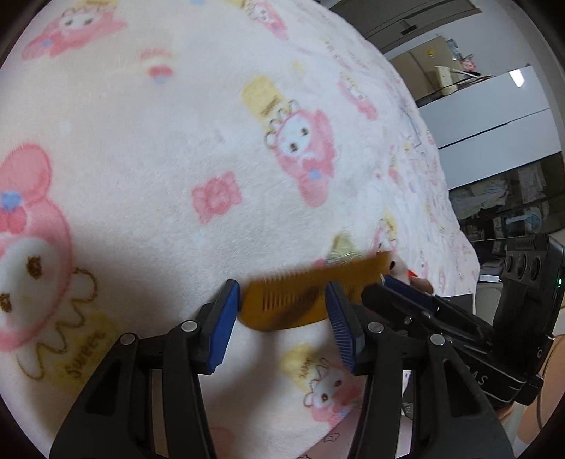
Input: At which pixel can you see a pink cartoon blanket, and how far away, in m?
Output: x=141, y=141, 0.076 m
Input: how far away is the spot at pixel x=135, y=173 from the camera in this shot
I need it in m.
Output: 0.074
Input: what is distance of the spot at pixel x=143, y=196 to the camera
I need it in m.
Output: 0.076
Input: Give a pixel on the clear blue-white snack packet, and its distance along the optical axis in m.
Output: no clear blue-white snack packet in view
